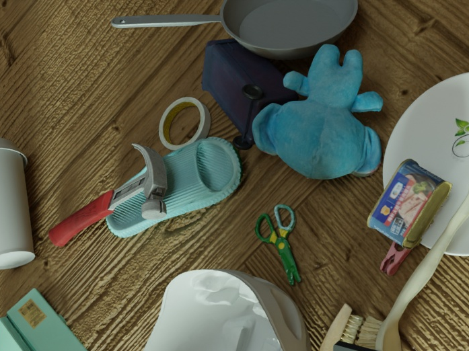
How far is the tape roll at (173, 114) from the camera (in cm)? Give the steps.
Edge pixels: (183, 97), (183, 147)
Physical span parallel to the image plane ≈ 8.3 cm
Span in pixels = 147 - 97 = 50 px
Focal length ≈ 620 px
Distance = focal length × physical span / span in pixels = 620 × 8.3 / 50 = 102.9 cm
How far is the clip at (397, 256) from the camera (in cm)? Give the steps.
Edge pixels: (402, 246), (384, 273)
Physical span parallel to the image plane ≈ 4.2 cm
Span in pixels = √((402 - 384)² + (273 - 246)²) = 32 px
Distance = focal length × physical span / span in pixels = 620 × 4.2 / 32 = 81.4 cm
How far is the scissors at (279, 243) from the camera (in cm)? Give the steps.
Edge pixels: (282, 204), (290, 285)
Physical span parallel to the image plane ≈ 11.7 cm
Span in pixels = √((290 - 282)² + (285 - 204)²) = 81 px
Distance = focal length × physical span / span in pixels = 620 × 11.7 / 81 = 89.6 cm
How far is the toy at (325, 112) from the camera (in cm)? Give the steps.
Edge pixels: (325, 44), (325, 180)
Physical span parallel to the image plane ≈ 18.7 cm
Span in pixels = 180 - 44 = 136 px
Distance = focal length × physical span / span in pixels = 620 × 18.7 / 136 = 85.2 cm
